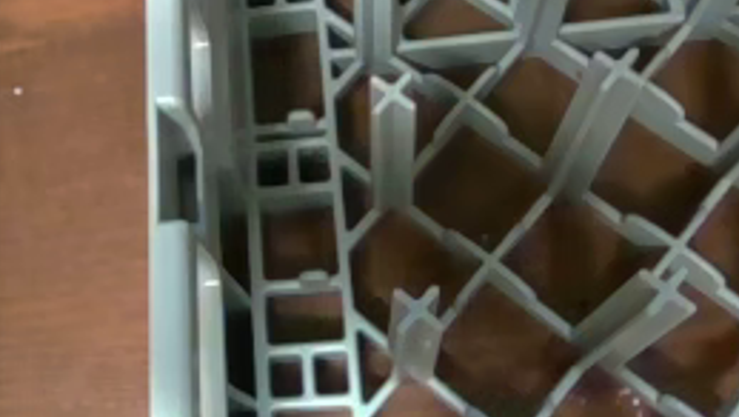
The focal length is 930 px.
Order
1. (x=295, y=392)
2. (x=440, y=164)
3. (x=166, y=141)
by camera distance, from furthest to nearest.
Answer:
(x=440, y=164), (x=295, y=392), (x=166, y=141)

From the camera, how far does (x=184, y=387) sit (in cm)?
19.7

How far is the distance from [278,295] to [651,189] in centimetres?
12.3

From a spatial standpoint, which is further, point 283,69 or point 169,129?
point 283,69

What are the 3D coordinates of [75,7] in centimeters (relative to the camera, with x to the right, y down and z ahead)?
(-11.3, -7.7, 34.1)

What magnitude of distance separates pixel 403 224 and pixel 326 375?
0.054m

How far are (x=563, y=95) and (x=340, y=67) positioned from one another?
0.242 feet

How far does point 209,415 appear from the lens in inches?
8.05

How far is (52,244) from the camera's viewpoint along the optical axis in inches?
12.26

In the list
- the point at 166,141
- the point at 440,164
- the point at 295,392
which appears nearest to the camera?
the point at 166,141

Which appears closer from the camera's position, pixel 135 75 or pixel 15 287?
pixel 15 287

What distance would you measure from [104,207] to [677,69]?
19.8 cm

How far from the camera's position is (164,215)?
0.210 m

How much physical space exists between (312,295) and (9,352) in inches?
4.13

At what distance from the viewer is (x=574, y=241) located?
0.994 feet

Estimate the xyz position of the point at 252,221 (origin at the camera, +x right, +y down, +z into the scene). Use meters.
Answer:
(-0.038, 0.004, 0.294)

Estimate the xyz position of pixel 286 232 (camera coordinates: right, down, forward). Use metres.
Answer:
(-0.028, 0.008, 0.304)

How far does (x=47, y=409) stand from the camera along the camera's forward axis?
0.966 ft

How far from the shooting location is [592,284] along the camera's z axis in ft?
0.984

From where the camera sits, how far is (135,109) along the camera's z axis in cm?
32.7

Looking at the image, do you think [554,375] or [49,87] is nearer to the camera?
[554,375]

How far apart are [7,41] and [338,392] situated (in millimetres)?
182

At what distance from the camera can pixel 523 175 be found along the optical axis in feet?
1.011
